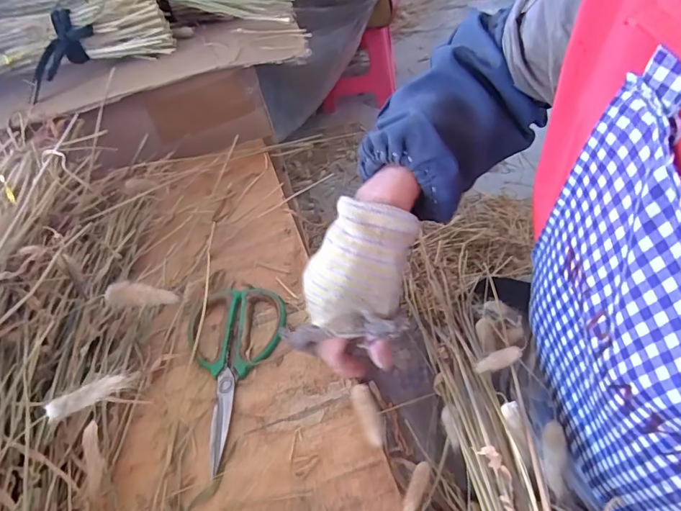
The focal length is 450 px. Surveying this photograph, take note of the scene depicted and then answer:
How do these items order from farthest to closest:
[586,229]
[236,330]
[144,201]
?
[144,201], [236,330], [586,229]

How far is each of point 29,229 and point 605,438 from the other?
0.448 m

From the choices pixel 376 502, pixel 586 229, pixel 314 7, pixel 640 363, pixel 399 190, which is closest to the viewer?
pixel 640 363

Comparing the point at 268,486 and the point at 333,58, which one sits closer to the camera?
the point at 268,486

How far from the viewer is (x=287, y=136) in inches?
59.98

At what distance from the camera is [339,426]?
34.5 centimetres

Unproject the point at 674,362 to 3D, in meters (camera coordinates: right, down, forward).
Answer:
(0.129, 0.041, 0.175)

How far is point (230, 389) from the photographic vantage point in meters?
0.368

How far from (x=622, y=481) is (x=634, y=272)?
124 mm

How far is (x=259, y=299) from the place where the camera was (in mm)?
430

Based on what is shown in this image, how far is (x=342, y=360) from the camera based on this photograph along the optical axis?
1.141 ft

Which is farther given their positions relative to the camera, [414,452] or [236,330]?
[236,330]

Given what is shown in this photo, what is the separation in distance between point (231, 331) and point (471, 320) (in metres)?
0.224

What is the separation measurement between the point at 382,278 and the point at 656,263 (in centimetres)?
17.9

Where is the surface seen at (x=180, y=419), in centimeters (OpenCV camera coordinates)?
(-12.8, 13.1, 36.3)

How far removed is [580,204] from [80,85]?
0.613 m

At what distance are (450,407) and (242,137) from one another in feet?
1.589

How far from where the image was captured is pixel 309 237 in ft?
3.862

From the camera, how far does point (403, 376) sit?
0.413 meters

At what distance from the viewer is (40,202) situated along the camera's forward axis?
40.2 centimetres

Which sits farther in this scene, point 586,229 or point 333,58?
point 333,58

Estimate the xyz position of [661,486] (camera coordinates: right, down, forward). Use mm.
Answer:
(147, 105, 207)

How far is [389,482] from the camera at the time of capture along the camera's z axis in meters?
0.315
